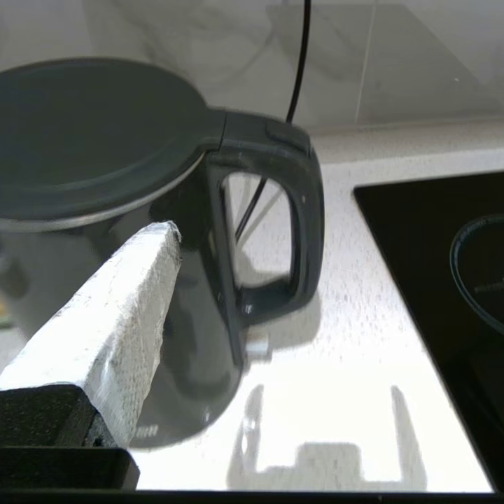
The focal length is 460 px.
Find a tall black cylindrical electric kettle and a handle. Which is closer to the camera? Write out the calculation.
Tall black cylindrical electric kettle: at (78, 149), depth: about 19.6 cm
Handle: at (264, 145), depth: about 21.9 cm
Compare the depths: 19.6 < 21.9
Answer: tall black cylindrical electric kettle
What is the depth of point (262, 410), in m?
0.374
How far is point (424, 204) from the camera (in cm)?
55.2
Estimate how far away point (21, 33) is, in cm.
41.4
